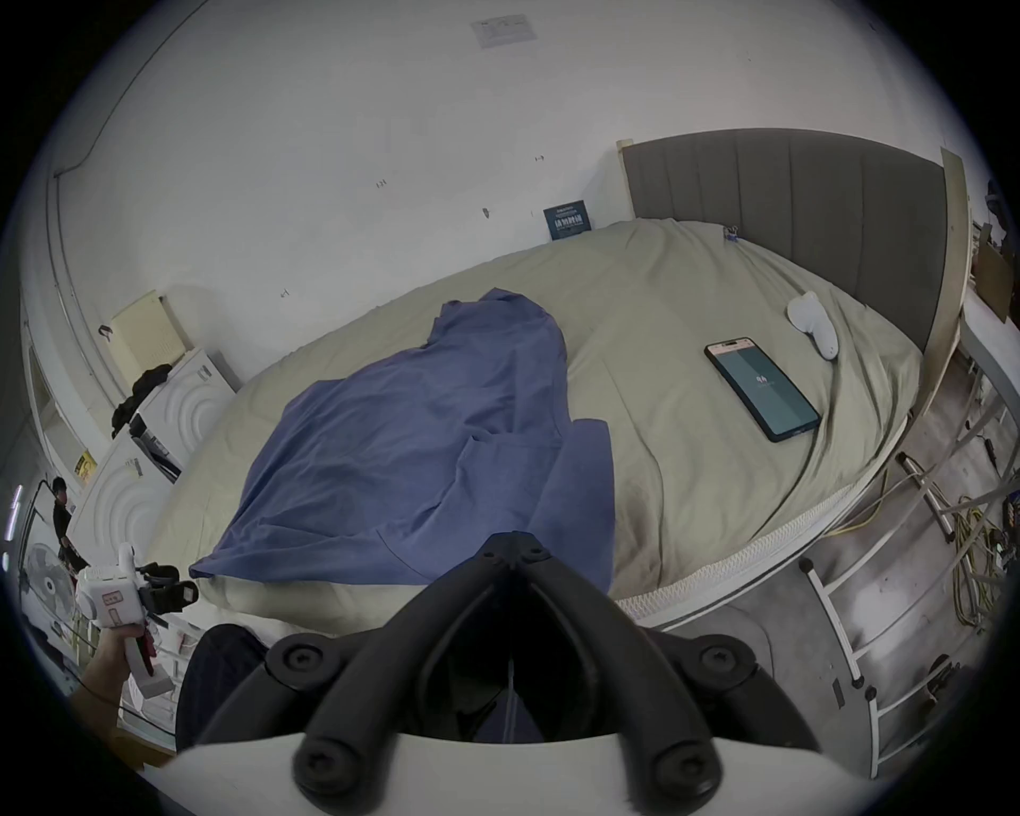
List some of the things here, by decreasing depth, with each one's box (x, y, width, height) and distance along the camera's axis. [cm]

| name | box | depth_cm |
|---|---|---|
| dark blue box | [543, 200, 49, 41] | 108.7 |
| blue cloth | [189, 290, 426, 301] | 34.7 |
| black smartphone | [704, 337, 116, 105] | 24.5 |

